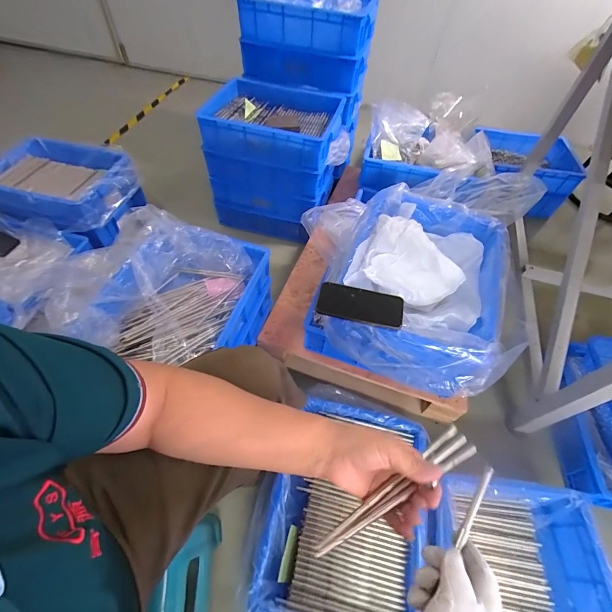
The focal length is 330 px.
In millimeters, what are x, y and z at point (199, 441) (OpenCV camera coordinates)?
(-112, 142, 341)

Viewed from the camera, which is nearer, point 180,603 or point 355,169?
point 180,603

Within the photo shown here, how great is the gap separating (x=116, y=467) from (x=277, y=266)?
3.144 feet

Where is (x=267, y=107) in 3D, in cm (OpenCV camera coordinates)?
(-12.4, -63.8, 104.7)

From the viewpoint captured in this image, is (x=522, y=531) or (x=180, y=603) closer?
(x=180, y=603)

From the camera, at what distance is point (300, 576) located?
620 mm

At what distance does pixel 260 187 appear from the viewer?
1.087m

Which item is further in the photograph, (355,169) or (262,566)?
(355,169)

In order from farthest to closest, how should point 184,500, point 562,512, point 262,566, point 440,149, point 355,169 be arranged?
point 355,169 > point 440,149 > point 562,512 > point 262,566 > point 184,500

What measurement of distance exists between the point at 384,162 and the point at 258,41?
538mm

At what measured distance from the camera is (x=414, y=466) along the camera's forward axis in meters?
0.331

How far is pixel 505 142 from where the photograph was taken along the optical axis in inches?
54.26

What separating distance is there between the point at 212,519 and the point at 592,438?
916 mm

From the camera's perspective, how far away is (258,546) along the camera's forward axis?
2.057 feet

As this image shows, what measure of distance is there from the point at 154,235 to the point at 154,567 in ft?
2.085

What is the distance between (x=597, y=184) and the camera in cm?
79.1

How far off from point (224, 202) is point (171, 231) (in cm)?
45.2

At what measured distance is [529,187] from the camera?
875 mm

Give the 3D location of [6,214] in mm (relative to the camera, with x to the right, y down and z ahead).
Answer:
(-1074, -328, 1166)

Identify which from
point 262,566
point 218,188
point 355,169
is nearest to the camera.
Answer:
point 262,566

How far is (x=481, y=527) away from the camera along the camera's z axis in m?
0.715

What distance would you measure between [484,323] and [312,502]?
1.685 ft

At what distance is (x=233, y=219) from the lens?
1216 mm
